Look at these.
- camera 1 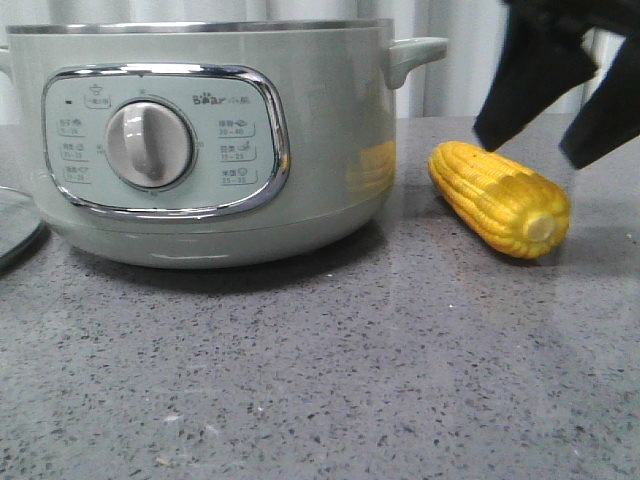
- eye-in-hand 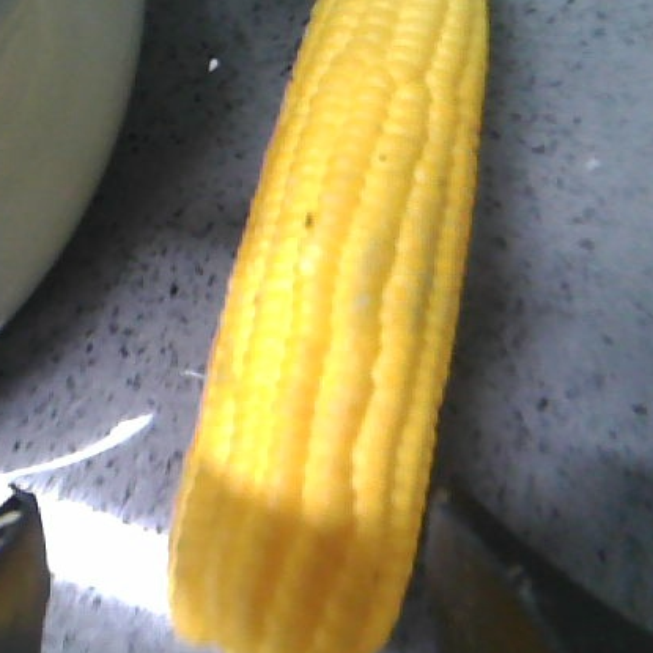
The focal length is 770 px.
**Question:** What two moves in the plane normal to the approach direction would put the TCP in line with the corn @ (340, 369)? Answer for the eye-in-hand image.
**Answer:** 20 mm to the right / 14 mm up

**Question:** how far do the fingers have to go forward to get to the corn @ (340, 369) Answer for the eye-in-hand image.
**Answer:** 34 mm

